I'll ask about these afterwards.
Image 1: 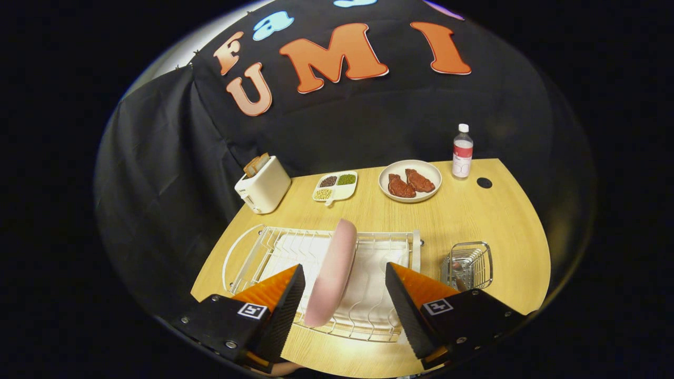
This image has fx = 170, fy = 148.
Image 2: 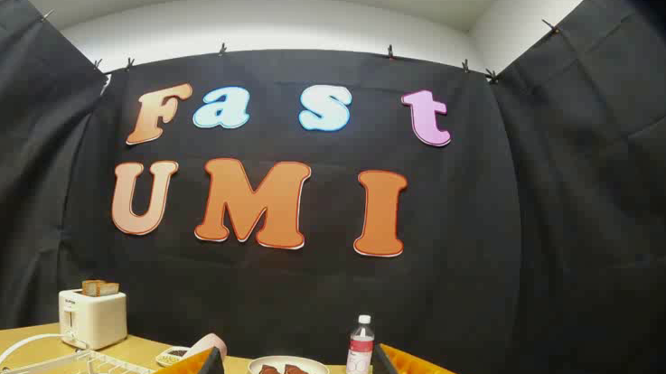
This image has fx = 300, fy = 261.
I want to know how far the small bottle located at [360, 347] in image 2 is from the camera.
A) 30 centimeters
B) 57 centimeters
B)
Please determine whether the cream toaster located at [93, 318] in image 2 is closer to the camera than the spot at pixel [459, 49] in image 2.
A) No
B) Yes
B)
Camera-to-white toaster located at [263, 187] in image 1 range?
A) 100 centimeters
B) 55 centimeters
B)
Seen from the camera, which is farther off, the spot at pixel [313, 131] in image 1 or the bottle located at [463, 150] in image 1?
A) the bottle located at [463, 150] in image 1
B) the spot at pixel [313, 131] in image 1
B)
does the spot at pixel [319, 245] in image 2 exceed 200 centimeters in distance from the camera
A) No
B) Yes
A)
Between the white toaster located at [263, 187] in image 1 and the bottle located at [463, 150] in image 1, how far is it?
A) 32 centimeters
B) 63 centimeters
B)
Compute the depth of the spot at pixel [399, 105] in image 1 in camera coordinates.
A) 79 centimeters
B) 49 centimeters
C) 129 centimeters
B)
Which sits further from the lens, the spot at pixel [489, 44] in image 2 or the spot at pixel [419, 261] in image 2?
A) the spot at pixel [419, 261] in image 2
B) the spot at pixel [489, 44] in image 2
B)
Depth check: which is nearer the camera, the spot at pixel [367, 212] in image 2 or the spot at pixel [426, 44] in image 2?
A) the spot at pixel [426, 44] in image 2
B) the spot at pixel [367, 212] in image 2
B)
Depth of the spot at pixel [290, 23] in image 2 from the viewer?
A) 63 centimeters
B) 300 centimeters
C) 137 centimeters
C)
